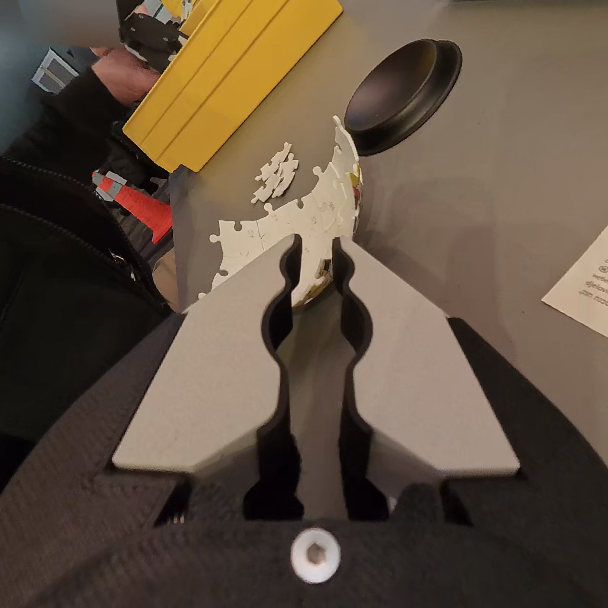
Question: Give me the depth of point <257, 29>. Report lengths in inches. Answer in a sentence.
Answer: The depth is 16.2 inches.

Question: How far from the camera would you say the grey table @ <511, 162> is (inches)? Answer in a sentence.
Answer: It's about 6.9 inches away.

Question: distance the yellow bin @ <245, 52> and the grey table @ <511, 162>
Report lengths in inches. Tell me briefly.
Answer: Roughly 14.4 inches in a straight line.

Question: Depth to the yellow bin @ <245, 52>, please. Report lengths in inches. Tell me briefly.
Answer: Roughly 16.9 inches from the viewpoint.

Question: How far into the scene is point <429, 213>, counting from the camera (inches)? Tell me briefly.
Answer: Roughly 7.8 inches from the viewpoint.

Question: Work out how far point <134, 121> is from the camera's viewpoint. Report lengths in inches. Tell me briefly.
Answer: Looks like 18.2 inches.

Question: Quick one: depth of point <259, 268> (inches)? Answer in a sentence.
Answer: The camera is 4.4 inches from point <259, 268>.

